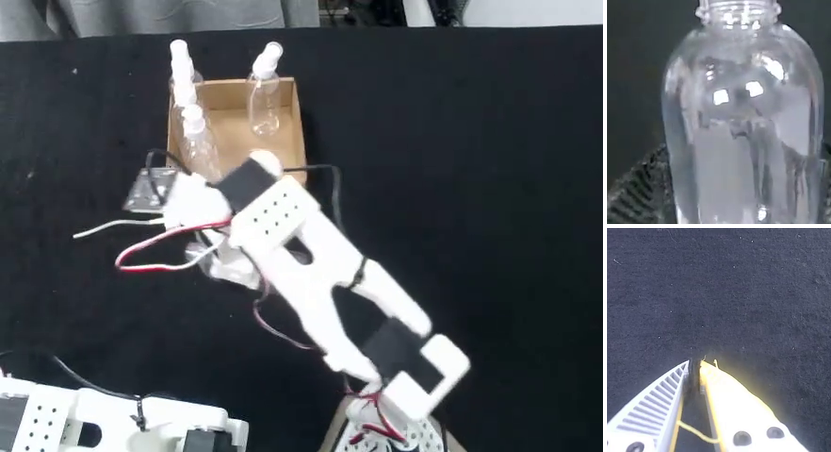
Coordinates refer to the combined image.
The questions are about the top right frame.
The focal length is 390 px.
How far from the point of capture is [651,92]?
0.22 metres

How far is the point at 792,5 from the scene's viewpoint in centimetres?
18.7

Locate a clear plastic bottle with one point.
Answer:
(743, 100)

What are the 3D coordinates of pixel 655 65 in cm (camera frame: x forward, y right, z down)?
(20.9, -3.3, -2.5)

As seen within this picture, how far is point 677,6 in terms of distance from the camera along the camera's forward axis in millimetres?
194

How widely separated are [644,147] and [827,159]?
0.12 meters

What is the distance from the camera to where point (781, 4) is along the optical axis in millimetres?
187

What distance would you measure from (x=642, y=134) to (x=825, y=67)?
0.11 meters

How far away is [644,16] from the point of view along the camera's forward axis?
0.20 m

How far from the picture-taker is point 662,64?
8.21 inches

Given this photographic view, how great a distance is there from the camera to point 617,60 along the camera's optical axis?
211mm

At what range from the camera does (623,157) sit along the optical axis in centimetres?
24.0

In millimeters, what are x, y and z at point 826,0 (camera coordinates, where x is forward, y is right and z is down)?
(184, 51, -53)
